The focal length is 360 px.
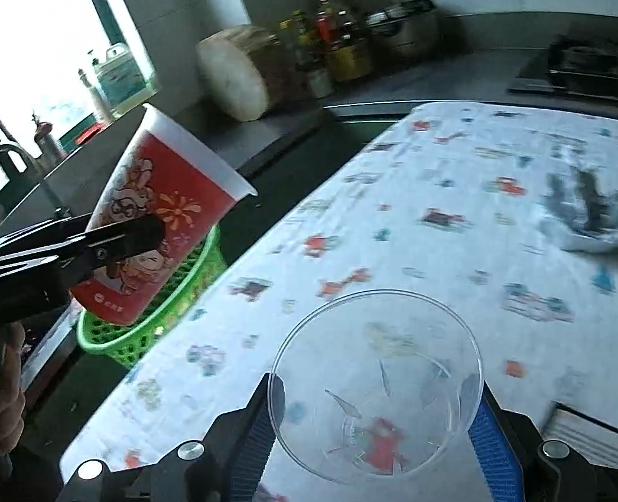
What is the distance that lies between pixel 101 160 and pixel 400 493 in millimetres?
1151

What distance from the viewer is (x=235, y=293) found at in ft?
1.243

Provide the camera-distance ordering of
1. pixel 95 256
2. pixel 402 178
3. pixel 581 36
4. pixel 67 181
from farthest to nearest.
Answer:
pixel 67 181, pixel 581 36, pixel 402 178, pixel 95 256

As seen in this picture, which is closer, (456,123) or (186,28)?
(456,123)

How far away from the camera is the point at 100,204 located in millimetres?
183

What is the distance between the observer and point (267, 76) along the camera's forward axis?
86.0 centimetres

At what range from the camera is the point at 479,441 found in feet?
0.273

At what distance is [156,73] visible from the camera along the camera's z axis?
1.037 m

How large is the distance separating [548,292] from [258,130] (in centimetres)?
84.4

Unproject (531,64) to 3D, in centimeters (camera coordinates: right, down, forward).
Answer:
(50.4, -47.2, 67.0)

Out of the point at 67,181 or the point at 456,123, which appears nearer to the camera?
the point at 456,123

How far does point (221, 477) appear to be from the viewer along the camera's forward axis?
0.067 meters

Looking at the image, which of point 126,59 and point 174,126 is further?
point 126,59

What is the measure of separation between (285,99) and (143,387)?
2.748 ft

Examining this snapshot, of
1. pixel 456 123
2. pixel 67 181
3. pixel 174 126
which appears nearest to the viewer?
pixel 174 126

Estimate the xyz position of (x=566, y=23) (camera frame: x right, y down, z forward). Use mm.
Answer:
(672, -677, 681)

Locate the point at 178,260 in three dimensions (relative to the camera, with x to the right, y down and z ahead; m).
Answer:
(-0.075, 0.004, 0.200)

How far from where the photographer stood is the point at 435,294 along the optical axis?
0.877 ft

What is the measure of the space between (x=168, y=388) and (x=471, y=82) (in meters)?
0.787

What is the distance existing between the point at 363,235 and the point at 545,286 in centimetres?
18.5

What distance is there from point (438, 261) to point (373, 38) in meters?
0.906

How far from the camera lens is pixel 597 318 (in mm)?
186

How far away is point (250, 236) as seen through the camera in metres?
0.801
